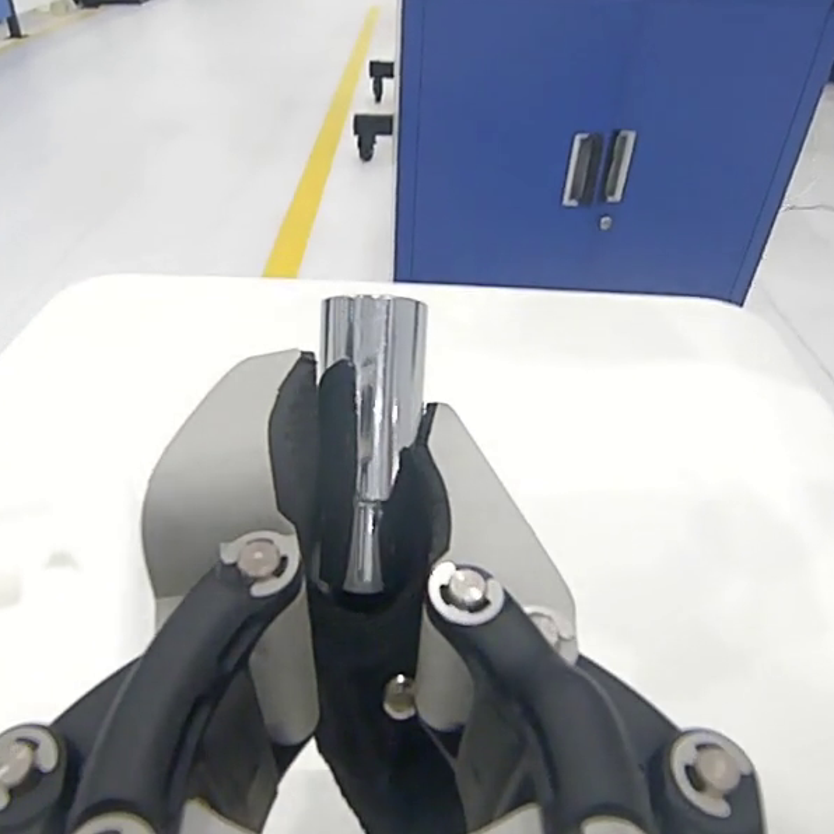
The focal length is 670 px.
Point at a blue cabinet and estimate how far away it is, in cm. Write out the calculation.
Position in the image: (622, 122)
Opposite edges: (401, 102), (807, 127)
Size in pixels = √((807 − 401)² + (127 − 102)²) = 407 px
Actual size ≈ 62.1 cm
Depth = focal length × actual size / size in pixels = 670 × 62.1 / 407 = 102.2 cm
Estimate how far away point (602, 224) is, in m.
1.092
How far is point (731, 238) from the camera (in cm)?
110.3
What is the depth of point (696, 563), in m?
0.351
